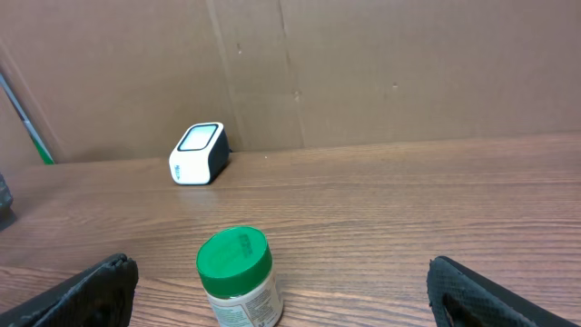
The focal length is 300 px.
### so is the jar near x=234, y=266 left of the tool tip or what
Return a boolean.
True

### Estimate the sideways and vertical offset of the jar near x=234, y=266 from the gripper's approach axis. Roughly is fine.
The gripper should go 2 inches to the left and 4 inches down.

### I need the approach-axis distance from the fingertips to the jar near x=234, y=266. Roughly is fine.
That'd be 5 inches.

